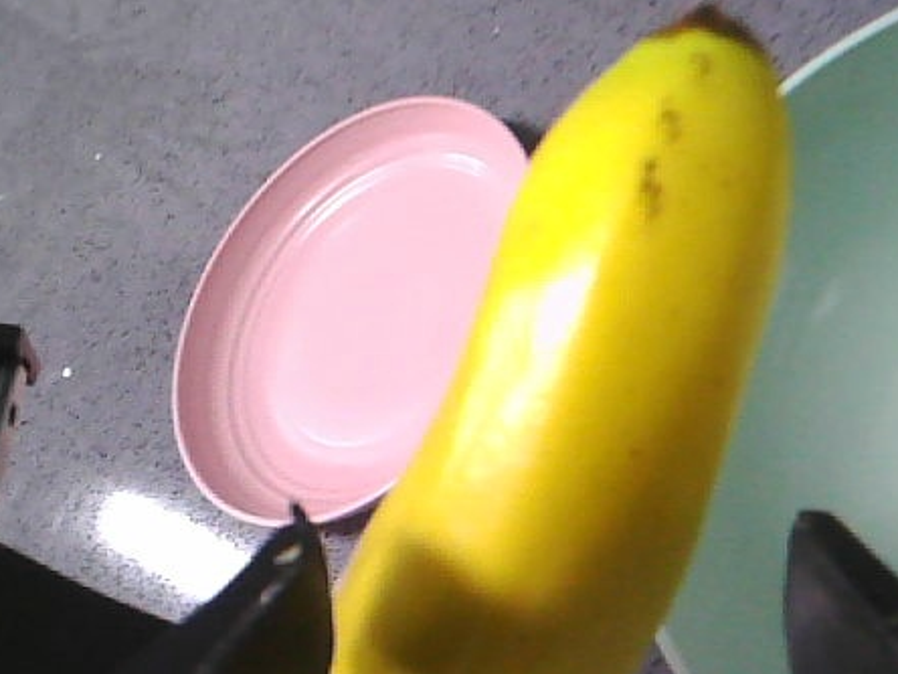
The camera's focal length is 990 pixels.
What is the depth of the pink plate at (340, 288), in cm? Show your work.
Physical size: about 19.2 cm
Edges: (247, 518), (419, 99)
Size in the image = sqrt((419 - 247)^2 + (518 - 99)^2) = 453 px
Distance = focal length * physical size / size in the image = 990 * 19.2 / 453 = 42.0 cm
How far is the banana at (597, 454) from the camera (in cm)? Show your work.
Physical size: about 3.3 cm
Edges: (451, 388), (704, 502)
Size in the image = sqrt((704 - 451)^2 + (502 - 388)^2) = 277 px
Distance = focal length * physical size / size in the image = 990 * 3.3 / 277 = 11.8 cm
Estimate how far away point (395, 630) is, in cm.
11.6
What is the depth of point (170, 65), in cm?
65.6
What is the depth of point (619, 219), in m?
0.110
